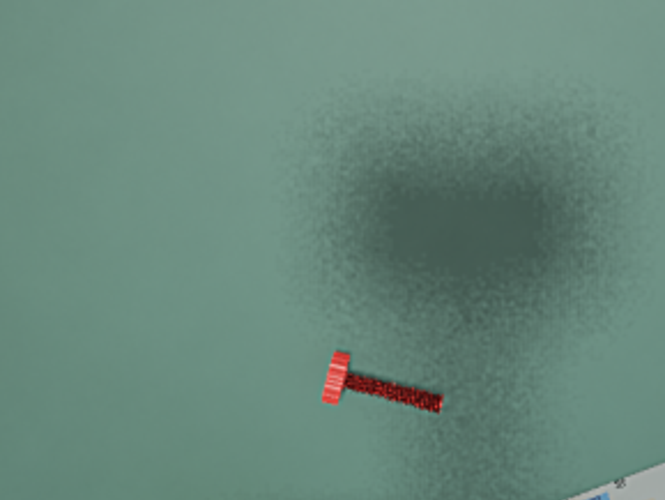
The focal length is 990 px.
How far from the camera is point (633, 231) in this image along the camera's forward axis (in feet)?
0.716

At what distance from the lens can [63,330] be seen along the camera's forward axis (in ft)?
0.786

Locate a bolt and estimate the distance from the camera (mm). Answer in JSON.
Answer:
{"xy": [373, 388], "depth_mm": 226}

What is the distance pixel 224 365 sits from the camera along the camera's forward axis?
0.237m

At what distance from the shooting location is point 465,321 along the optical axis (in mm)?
228

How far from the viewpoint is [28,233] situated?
0.235 m
